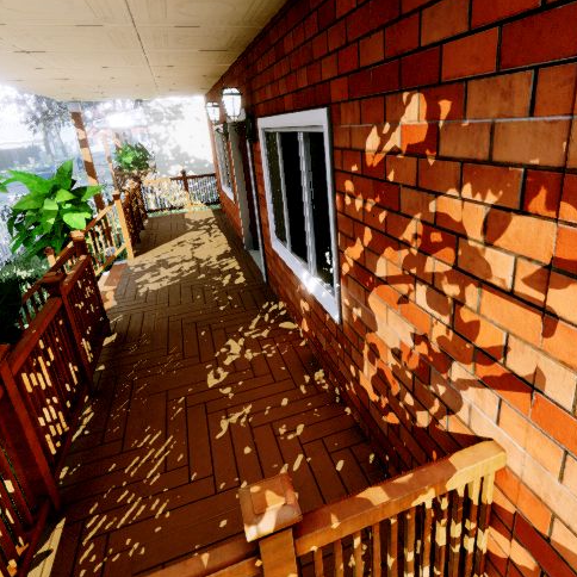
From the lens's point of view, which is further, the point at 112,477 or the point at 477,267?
the point at 112,477

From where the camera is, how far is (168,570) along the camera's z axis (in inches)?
43.8

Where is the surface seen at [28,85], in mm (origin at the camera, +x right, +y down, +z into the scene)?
(-3753, -2973, 5655)

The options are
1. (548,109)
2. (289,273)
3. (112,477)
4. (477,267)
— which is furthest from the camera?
(289,273)

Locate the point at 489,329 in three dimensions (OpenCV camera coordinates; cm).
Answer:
(67, 13, 123)

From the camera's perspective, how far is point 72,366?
311cm

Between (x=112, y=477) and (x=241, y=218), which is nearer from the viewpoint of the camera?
(x=112, y=477)

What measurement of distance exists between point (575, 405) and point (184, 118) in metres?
18.2

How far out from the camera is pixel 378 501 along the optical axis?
1.20 m

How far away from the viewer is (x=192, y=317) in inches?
180

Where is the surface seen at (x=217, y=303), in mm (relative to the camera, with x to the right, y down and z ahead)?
(-855, 161, 4845)

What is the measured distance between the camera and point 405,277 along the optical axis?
1683 millimetres

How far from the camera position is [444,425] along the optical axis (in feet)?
5.38

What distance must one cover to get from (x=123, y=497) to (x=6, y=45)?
3.66 metres

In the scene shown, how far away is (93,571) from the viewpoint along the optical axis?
2119 mm

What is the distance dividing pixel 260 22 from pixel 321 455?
323 cm

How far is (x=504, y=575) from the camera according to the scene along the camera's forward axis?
4.76 ft

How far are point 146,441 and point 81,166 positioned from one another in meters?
39.1

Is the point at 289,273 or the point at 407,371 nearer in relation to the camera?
the point at 407,371

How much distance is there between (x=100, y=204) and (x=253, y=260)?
5264 millimetres

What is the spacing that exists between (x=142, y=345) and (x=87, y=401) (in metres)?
0.83

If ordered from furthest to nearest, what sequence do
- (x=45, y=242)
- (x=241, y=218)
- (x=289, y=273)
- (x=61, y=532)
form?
(x=45, y=242) > (x=241, y=218) > (x=289, y=273) > (x=61, y=532)

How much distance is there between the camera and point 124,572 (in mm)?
2090
